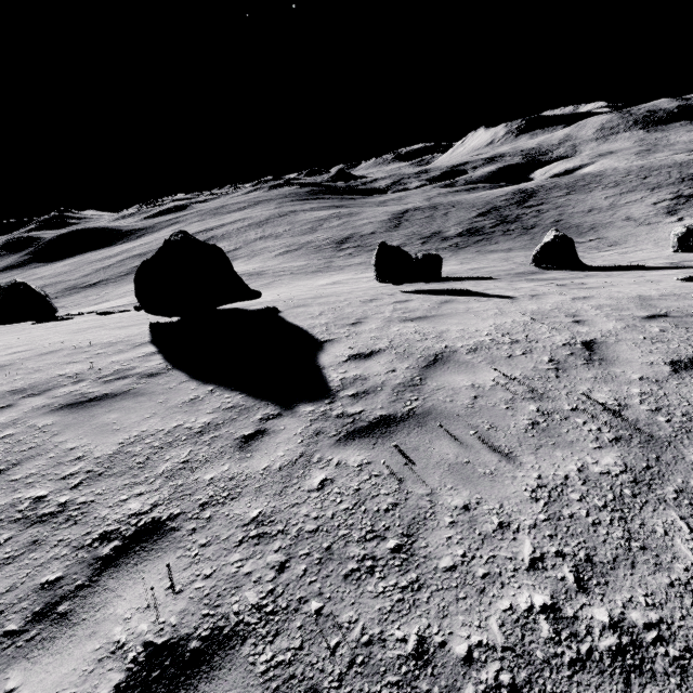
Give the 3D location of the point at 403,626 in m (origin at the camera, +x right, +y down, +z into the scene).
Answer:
(0.32, 1.56, 1.93)

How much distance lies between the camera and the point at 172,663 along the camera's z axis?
1.86 meters

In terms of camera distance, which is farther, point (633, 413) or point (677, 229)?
point (677, 229)

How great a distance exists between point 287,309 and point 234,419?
5955mm

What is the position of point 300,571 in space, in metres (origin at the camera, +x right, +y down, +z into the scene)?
(-0.30, 1.47, 2.27)

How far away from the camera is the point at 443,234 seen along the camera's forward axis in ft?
135

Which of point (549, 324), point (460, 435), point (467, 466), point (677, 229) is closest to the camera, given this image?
point (467, 466)

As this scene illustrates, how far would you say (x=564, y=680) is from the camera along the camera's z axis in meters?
1.67

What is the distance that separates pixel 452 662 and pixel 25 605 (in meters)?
2.66

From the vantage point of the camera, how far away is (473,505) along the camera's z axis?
8.64 ft

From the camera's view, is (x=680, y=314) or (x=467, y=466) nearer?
(x=467, y=466)

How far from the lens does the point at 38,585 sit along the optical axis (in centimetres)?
237

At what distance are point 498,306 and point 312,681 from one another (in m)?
7.41

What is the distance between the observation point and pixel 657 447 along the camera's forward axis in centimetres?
302

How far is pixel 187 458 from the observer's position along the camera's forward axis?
11.5 feet

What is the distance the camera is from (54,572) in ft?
8.03

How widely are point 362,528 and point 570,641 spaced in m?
1.29

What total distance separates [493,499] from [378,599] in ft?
3.80

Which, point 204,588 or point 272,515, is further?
point 272,515

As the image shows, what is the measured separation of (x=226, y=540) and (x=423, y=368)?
10.5 feet

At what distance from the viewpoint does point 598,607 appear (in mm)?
1937

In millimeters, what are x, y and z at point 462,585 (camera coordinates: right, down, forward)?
(708, 1452, 2107)

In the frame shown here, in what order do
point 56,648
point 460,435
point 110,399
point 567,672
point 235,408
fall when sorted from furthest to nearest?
point 110,399
point 235,408
point 460,435
point 56,648
point 567,672
